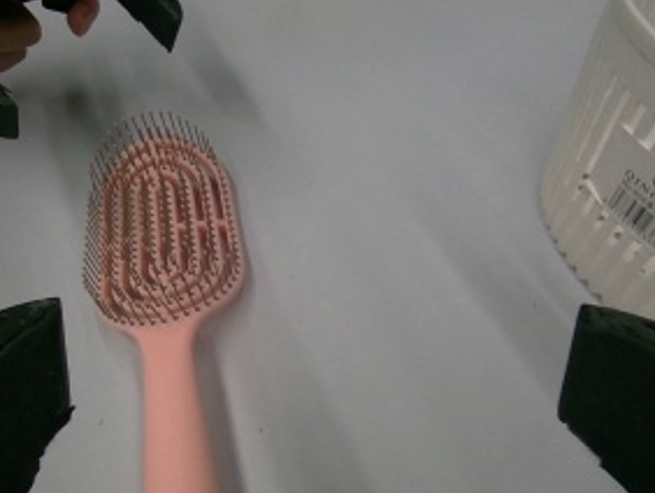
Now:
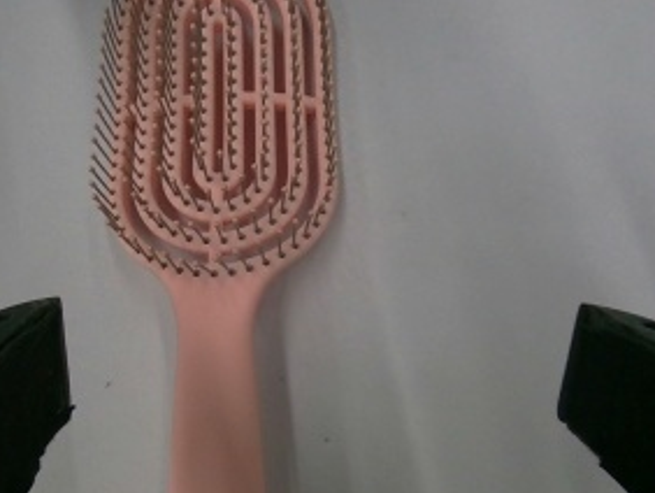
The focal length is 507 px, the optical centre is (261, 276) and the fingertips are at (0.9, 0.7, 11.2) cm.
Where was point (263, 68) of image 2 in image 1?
[188, 209]
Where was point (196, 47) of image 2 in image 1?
[147, 204]
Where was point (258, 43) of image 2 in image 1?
[184, 197]
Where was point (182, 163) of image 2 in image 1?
[141, 268]
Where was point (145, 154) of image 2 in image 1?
[118, 269]
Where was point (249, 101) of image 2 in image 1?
[181, 227]
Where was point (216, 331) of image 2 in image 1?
[169, 357]
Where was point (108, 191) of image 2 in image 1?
[96, 287]
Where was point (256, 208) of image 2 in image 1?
[190, 283]
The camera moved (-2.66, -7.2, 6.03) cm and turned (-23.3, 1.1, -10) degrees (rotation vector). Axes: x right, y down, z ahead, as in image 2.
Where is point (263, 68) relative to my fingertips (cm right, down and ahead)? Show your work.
Same point in image 1: (188, 209)
Lens distortion: small
Without the rotation = (188, 209) rotated by (23.3, -1.1, 10) degrees = (200, -42)
Disparity in y = -42 - 68 = -110 px
Pixels from centre = -42 - 276 = -318 px
Depth = (focal length · move down - pixels from centre · move ahead) / disparity = (507 · (-7.2) - (-318) · 6.03) / (-110) = (-3650.4 - (-1917.54)) / (-110) = -1732.86 / (-110) = 15.8 cm
Right of the camera = (x - centre x) · depth / focal length = (263 - 261) · 15.8 / 507 = 0.1 cm
Down from the camera = (y - centre y) · depth / focal length = (68 - 276) · 15.8 / 507 = -6.5 cm
From the fingertips = (right, down, depth) - fingertips = (0.1, -6.5, 15.8) - (0.9, 0.7, 11.2) = (-0.8, -7.2, 4.6) cm
Would the fingertips close on that exact spot? no
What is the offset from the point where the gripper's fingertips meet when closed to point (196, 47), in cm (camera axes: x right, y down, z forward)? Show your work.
Same point in image 1: (147, 204)
Lens distortion: small
Without the rotation = (147, 204) rotated by (23.3, -1.1, 10) degrees = (153, -58)
Disparity in y = -58 - 47 = -105 px
Pixels from centre = -58 - 276 = -334 px
Depth = (focal length · move down - pixels from centre · move ahead) / disparity = (507 · (-7.2) - (-334) · 6.03) / (-105) = (-3650.4 - (-2014.02)) / (-105) = -1636.38 / (-105) = 15.6 cm
Right of the camera = (x - centre x) · depth / focal length = (196 - 261) · 15.6 / 507 = -2.0 cm
Down from the camera = (y - centre y) · depth / focal length = (47 - 276) · 15.6 / 507 = -7.0 cm
From the fingertips = (right, down, depth) - fingertips = (-2.0, -7.0, 15.6) - (0.9, 0.7, 11.2) = (-2.9, -7.7, 4.4) cm
Would the fingertips close on that exact spot? no
